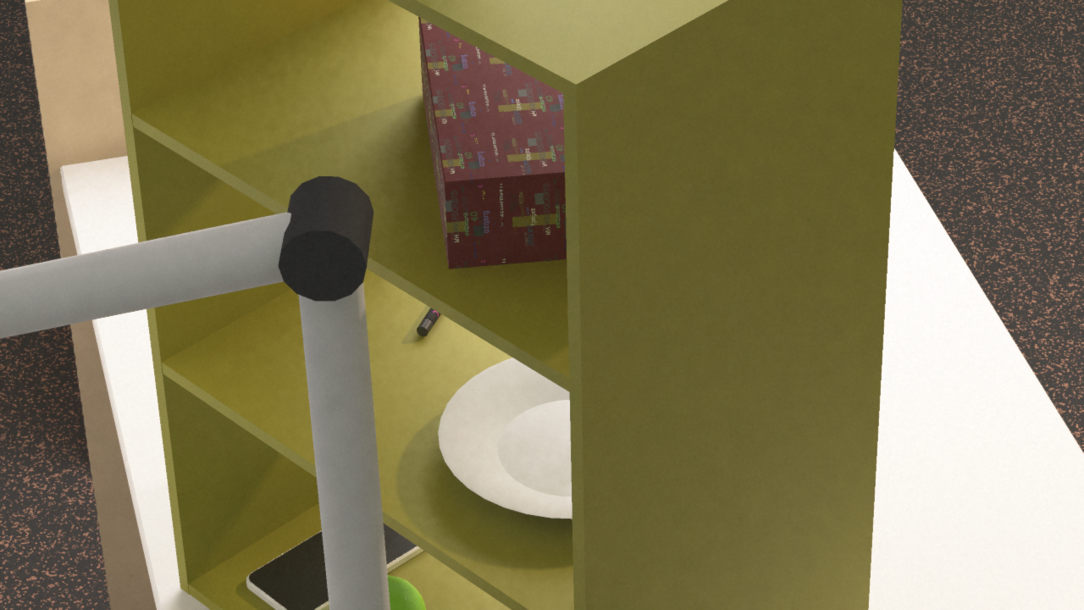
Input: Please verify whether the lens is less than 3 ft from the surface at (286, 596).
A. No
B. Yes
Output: A
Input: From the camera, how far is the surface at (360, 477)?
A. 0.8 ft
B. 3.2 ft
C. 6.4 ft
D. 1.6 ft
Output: C
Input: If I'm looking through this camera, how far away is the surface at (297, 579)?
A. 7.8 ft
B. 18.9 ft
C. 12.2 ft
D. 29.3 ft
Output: A
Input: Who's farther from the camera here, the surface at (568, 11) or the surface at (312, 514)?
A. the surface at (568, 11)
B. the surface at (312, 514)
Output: B
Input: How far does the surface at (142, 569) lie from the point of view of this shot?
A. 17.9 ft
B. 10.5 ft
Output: B
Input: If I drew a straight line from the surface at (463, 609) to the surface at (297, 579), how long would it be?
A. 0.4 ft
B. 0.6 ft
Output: A
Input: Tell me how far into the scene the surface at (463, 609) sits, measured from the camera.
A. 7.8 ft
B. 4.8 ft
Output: A
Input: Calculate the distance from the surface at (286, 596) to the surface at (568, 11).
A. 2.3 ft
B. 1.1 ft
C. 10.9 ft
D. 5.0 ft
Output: A
